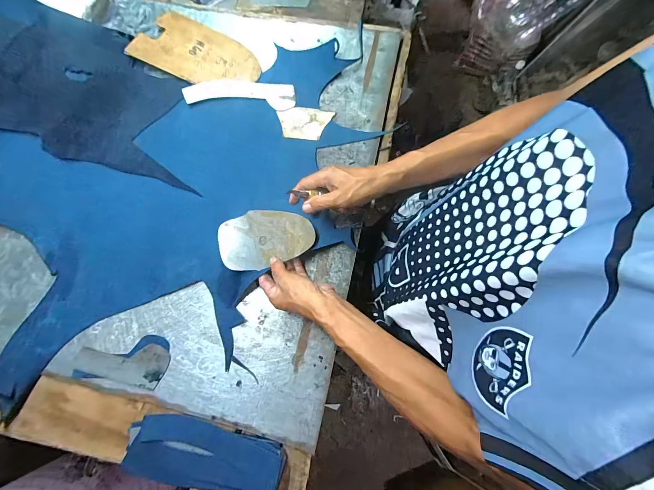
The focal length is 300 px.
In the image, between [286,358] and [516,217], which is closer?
[516,217]

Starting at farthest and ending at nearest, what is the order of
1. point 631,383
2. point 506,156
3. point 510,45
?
1. point 510,45
2. point 506,156
3. point 631,383

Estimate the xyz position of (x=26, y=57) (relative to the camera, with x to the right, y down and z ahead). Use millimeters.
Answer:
(-584, -365, 593)

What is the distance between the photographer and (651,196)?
168 millimetres

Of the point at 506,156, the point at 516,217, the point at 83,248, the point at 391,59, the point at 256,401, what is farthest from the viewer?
the point at 391,59

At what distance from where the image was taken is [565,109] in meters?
0.245

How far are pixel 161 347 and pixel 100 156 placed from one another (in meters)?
0.371

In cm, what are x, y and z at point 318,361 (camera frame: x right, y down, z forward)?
(-1.4, 18.3, 48.0)

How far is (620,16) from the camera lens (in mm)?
1252

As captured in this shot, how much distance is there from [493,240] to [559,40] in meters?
1.705

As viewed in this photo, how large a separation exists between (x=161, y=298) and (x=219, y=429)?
0.742 feet

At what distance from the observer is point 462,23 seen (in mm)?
1835

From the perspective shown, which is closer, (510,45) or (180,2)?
(180,2)

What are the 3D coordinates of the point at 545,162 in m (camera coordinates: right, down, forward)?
(0.172, -0.065, 0.241)

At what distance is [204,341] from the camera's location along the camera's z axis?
1.612 feet

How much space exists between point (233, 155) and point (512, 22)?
1.595m

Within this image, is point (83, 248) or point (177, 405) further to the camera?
point (83, 248)

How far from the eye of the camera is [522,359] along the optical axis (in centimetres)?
23.1

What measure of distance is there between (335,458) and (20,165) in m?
1.350

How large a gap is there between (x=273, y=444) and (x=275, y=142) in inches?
19.75

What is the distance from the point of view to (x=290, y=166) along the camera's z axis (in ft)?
1.845

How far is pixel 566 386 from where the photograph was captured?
192mm

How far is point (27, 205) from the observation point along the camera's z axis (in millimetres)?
543
